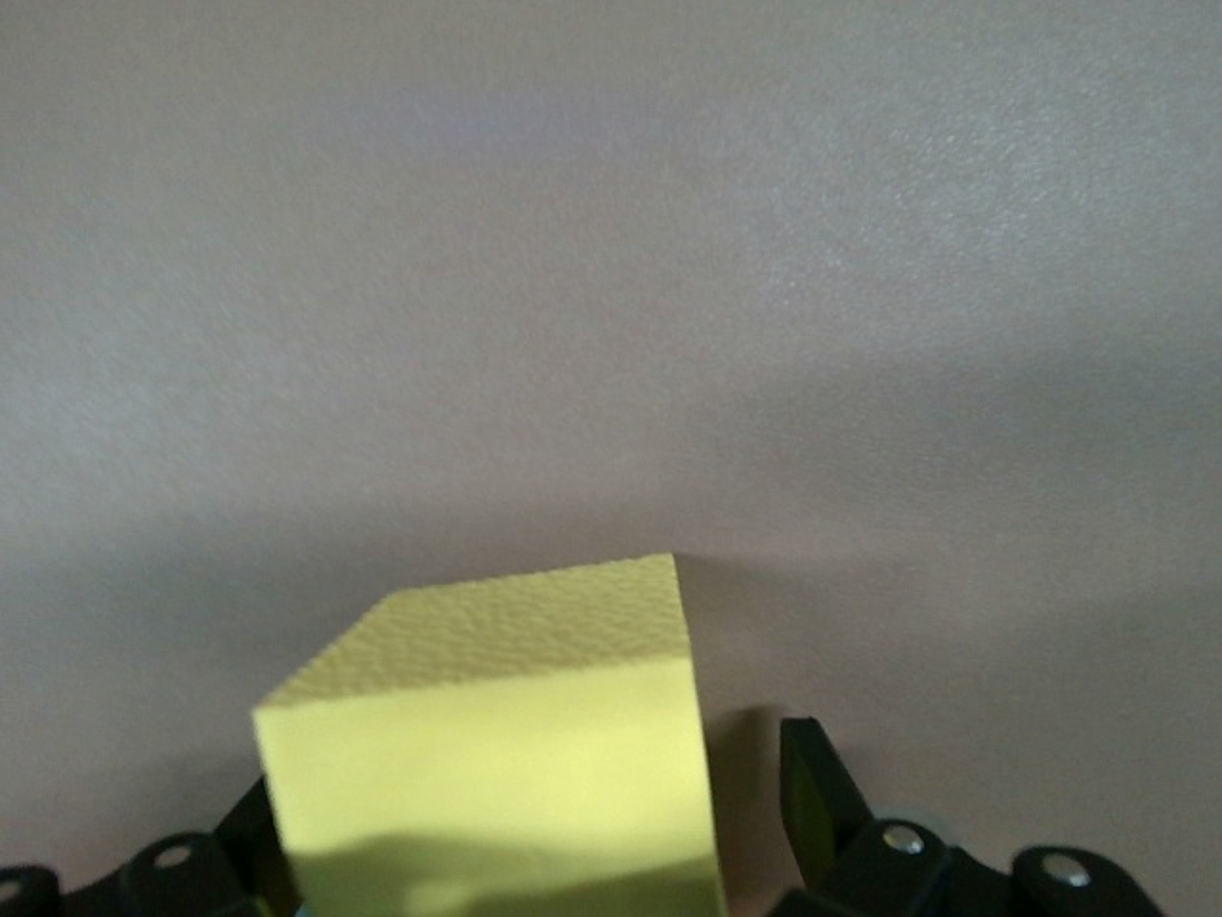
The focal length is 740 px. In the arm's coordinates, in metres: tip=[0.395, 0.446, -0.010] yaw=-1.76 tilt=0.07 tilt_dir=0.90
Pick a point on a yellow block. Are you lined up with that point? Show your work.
Yellow block: pixel (497, 767)
Going straight down, the gripper lands at: (566, 730)
Offset right in the image ≈ -0.001 m
Offset up in the image ≈ 0.025 m, after correcting for the viewing angle (in raw pixels, the point is below the landing spot)
Image right, in the arm's axes = (cos(yaw), sin(yaw)) = (cos(-1.76), sin(-1.76)) = (-0.188, -0.982)
Image up, in the arm's axes = (-sin(yaw), cos(yaw)) = (0.982, -0.188)
Move = offset right × image right + offset up × image up = -0.001 × (-0.188, -0.982) + 0.025 × (0.982, -0.188) = (0.025, -0.004) m
Target = tip + move = (0.395, 0.446) + (0.025, -0.004) = (0.420, 0.442) m
Distance to move = √(0.025² + (-0.004)²) = 0.025 m
Lined up (within 0.02 m)? 0.025 ≥ 0.02, so no
